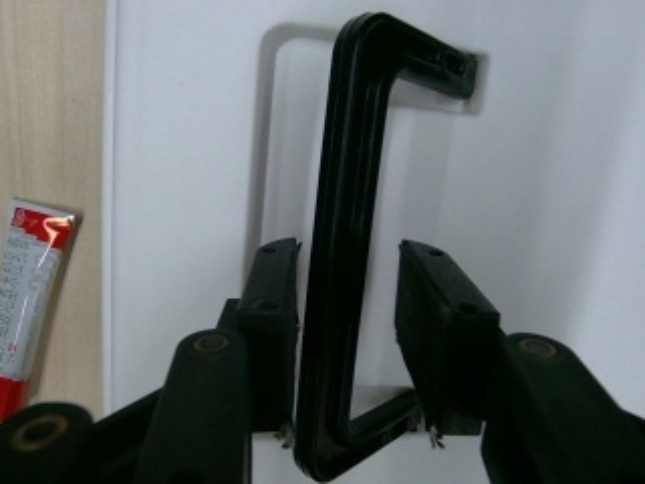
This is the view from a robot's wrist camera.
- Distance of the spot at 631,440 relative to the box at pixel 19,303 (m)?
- 0.260 m
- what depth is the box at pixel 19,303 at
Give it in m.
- 0.222 m
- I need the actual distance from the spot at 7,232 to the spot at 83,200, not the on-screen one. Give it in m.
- 0.041 m
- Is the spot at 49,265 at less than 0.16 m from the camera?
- no
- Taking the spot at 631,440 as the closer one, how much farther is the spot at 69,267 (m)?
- 0.188 m
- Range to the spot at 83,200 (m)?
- 0.234 m
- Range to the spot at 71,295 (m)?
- 0.242 m
